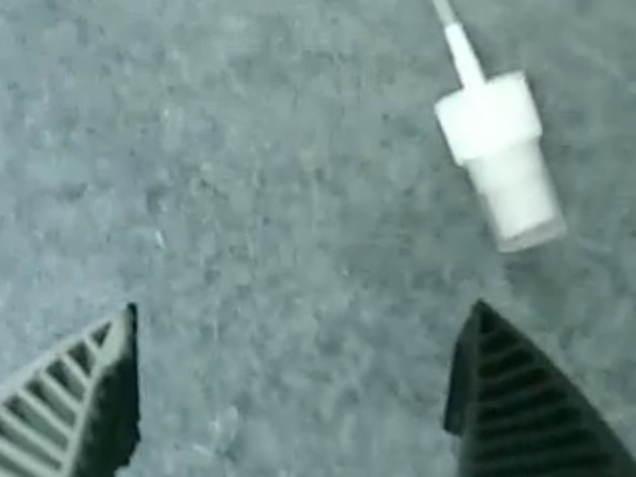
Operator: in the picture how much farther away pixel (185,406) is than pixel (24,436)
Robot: 0.131 m.
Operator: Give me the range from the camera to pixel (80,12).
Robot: 0.245 m.
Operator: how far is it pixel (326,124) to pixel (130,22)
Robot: 0.062 m.
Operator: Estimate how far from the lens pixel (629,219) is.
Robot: 0.241 m.
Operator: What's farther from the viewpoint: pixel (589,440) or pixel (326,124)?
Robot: Pixel (326,124).
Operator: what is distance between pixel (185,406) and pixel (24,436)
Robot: 0.133 m.
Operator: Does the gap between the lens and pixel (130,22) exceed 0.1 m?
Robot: Yep.
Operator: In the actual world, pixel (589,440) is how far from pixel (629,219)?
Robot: 0.150 m.
